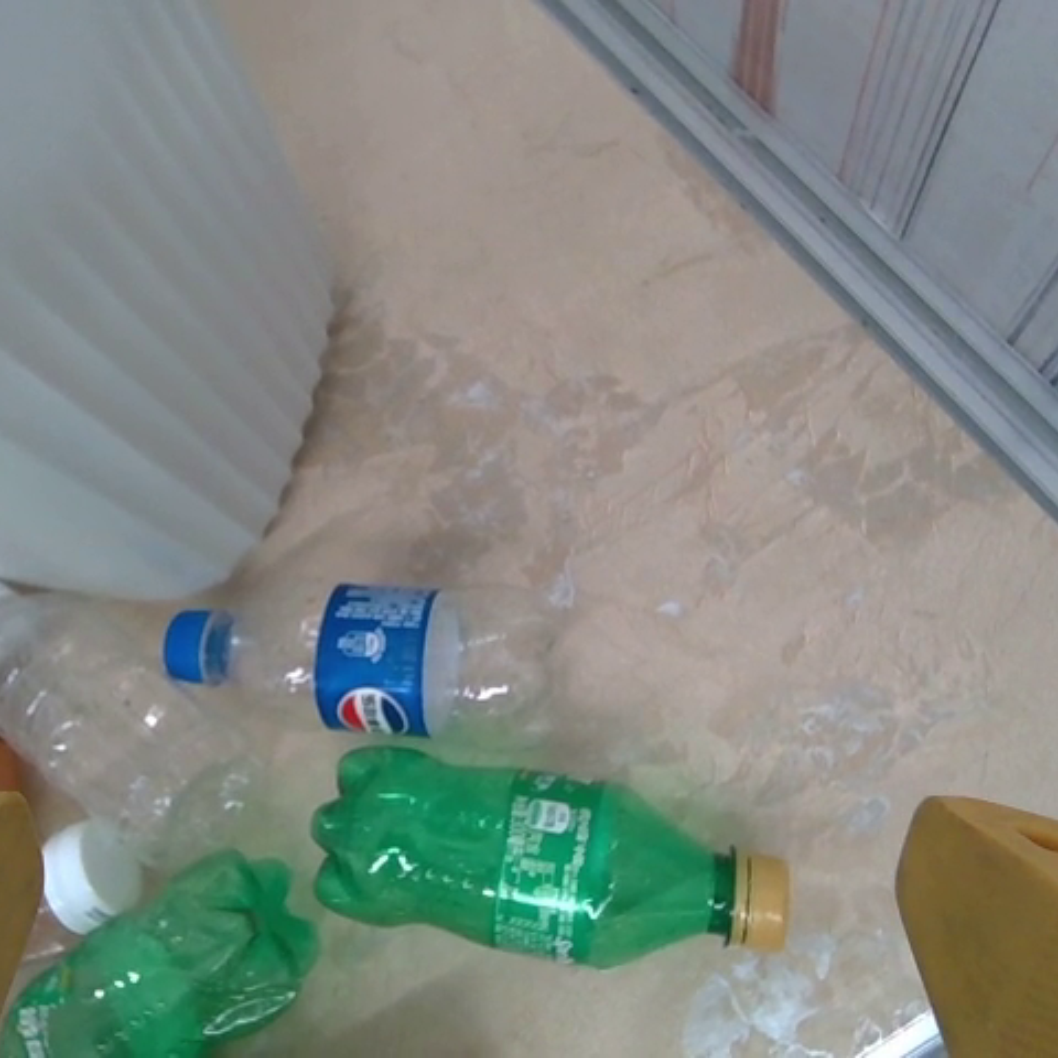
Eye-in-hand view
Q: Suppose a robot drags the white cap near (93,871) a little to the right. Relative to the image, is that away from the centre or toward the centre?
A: toward the centre
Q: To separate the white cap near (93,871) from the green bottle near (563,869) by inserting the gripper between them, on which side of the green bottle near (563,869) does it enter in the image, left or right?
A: left
